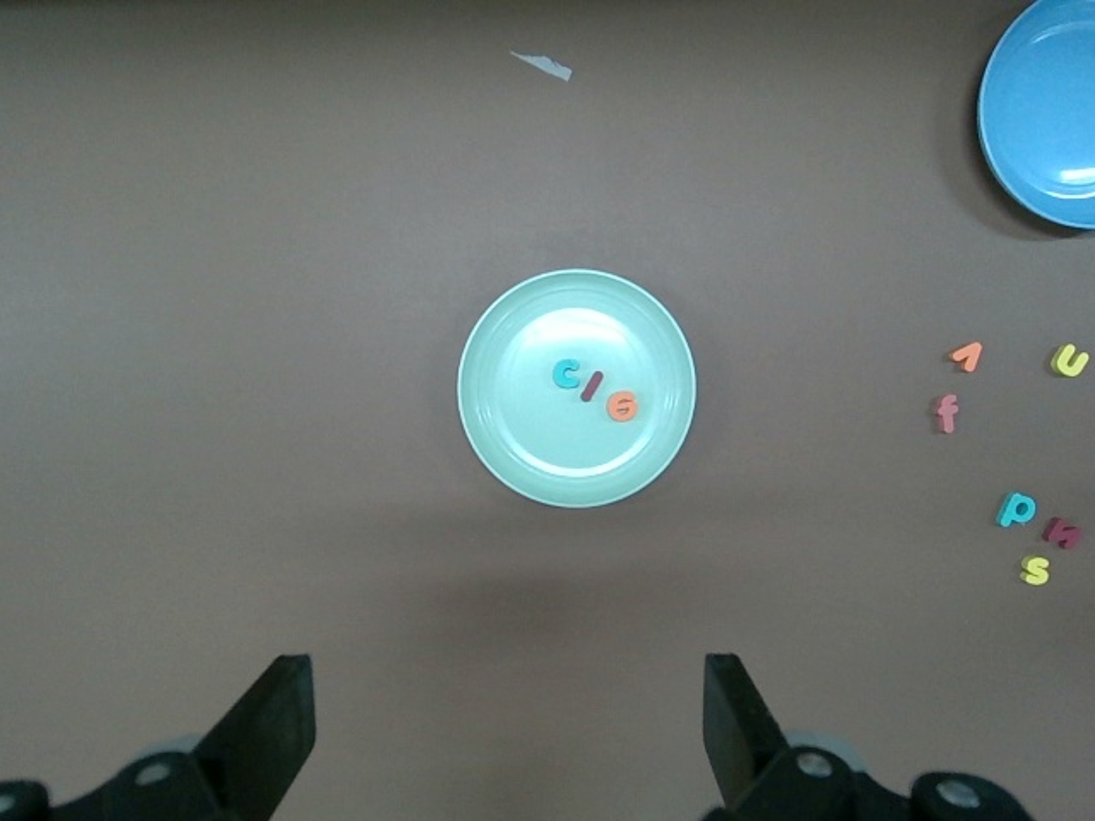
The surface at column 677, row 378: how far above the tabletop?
18 mm
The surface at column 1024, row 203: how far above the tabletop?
16 mm
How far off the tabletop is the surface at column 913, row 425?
0 mm
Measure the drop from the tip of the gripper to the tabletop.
413 mm
